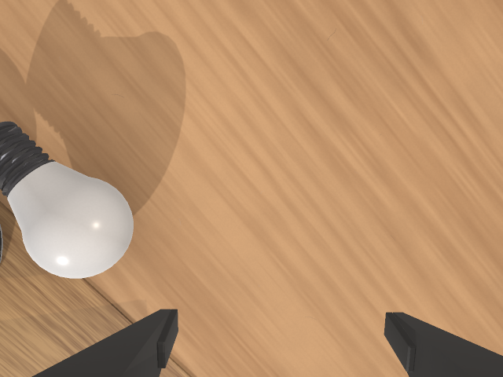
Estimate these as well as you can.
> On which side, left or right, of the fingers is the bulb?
left
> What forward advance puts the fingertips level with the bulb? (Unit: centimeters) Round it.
3 centimetres
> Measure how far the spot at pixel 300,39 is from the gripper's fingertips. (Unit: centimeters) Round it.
13 centimetres
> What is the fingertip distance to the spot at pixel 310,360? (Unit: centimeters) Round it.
10 centimetres
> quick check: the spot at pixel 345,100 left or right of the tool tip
right
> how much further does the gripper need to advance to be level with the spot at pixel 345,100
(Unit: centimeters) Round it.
7 centimetres
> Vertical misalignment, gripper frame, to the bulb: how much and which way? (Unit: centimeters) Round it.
3 centimetres up
